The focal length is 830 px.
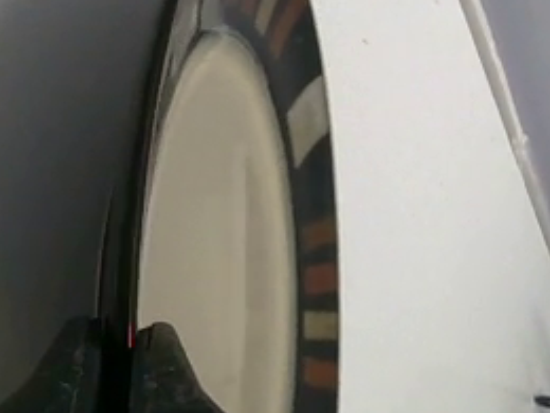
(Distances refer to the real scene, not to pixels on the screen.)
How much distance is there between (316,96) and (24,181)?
0.111 meters

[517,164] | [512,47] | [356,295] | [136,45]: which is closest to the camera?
[136,45]

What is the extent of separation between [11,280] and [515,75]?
44.1cm

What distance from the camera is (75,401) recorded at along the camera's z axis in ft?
0.320

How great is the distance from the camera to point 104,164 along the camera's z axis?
224 millimetres

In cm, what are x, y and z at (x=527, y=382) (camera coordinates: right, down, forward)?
(19.1, 13.5, 65.9)

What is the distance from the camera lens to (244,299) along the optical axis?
25.2 centimetres

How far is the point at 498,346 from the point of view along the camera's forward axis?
1.901ft

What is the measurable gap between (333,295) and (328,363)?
0.024 m

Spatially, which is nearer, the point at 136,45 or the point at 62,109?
the point at 62,109

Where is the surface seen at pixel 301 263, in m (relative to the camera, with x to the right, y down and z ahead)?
(0.008, 0.019, 0.280)

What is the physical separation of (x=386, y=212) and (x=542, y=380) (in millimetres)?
371

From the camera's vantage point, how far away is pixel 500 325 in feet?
1.903

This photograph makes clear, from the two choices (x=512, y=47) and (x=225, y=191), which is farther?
(x=512, y=47)

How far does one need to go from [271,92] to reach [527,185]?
15.93 inches

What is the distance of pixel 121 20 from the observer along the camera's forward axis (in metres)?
0.227

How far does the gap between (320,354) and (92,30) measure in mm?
138

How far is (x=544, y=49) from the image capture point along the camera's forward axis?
54.0 centimetres

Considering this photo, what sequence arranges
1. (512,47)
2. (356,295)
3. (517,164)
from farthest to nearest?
(517,164) > (512,47) > (356,295)

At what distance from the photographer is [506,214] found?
1.857 ft

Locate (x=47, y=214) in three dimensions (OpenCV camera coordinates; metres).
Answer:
(-0.058, 0.002, 0.207)

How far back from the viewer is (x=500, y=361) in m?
0.588

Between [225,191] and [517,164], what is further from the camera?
[517,164]
